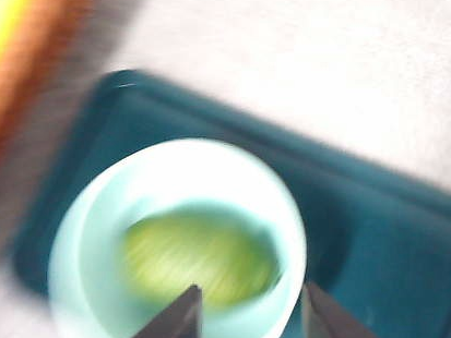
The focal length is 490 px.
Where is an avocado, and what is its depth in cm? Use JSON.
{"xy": [200, 257], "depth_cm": 23.9}
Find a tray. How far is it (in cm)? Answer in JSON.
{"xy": [405, 251], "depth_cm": 27.5}
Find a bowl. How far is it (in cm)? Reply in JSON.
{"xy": [75, 288], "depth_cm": 24.6}
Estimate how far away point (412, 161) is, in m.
0.288
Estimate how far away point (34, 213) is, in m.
0.316
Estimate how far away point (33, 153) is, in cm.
32.9
